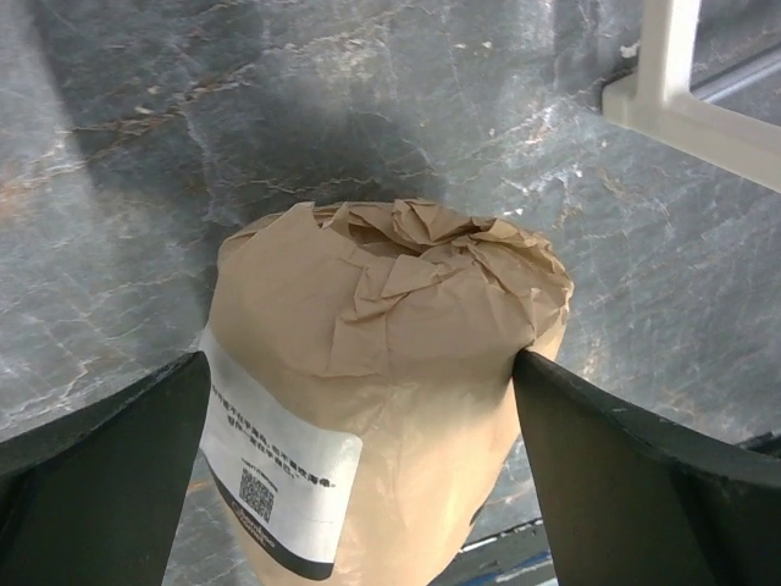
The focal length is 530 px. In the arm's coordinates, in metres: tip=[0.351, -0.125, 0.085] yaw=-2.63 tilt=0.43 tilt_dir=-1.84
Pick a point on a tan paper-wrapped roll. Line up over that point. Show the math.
Tan paper-wrapped roll: pixel (382, 304)
Spot straight below the gripper: (360, 360)
Error right in the image ≈ 0.003 m
Error up in the image ≈ 0.024 m
Image right, in the arm's axes = (cos(yaw), sin(yaw)) = (cos(-2.63), sin(-2.63)) = (-0.872, -0.490)
Image up, in the arm's axes = (-sin(yaw), cos(yaw)) = (0.490, -0.872)
Move = error right × image right + error up × image up = 0.003 × (-0.872, -0.490) + 0.024 × (0.490, -0.872) = (0.009, -0.022) m
Goal = tip + move = (0.351, -0.125) + (0.009, -0.022) = (0.360, -0.147) m
Length of the move = √(0.009² + (-0.022)²) = 0.024 m
Lined up to begin with (within 0.02 m)? 0.024 ≥ 0.02, so no
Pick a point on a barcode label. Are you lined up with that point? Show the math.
Barcode label: pixel (256, 495)
Spot straight below the gripper: (360, 360)
Error right in the image ≈ -0.034 m
Error up in the image ≈ -0.034 m
Image right, in the arm's axes = (cos(yaw), sin(yaw)) = (cos(-2.63), sin(-2.63)) = (-0.872, -0.490)
Image up, in the arm's axes = (-sin(yaw), cos(yaw)) = (0.490, -0.872)
Move = error right × image right + error up × image up = -0.034 × (-0.872, -0.490) + (-0.034) × (0.490, -0.872) = (0.013, 0.046) m
Goal = tip + move = (0.351, -0.125) + (0.013, 0.046) = (0.364, -0.079) m
Length of the move = √(0.013² + 0.046²) = 0.048 m
Lined up (within 0.02 m)? 0.048 ≥ 0.02, so no
